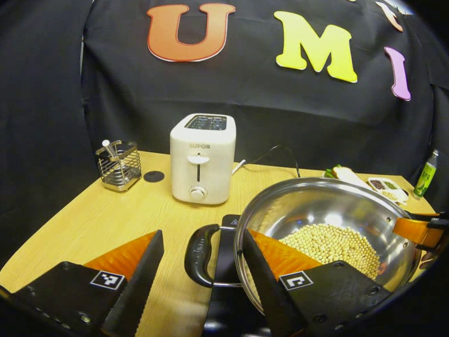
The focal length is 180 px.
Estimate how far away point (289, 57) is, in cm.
48.2
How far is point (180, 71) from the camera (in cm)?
51.5
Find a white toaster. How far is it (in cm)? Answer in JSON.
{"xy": [202, 135], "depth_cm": 29.7}
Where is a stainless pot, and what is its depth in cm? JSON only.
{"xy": [305, 201], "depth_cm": 22.2}
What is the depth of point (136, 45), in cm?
47.5
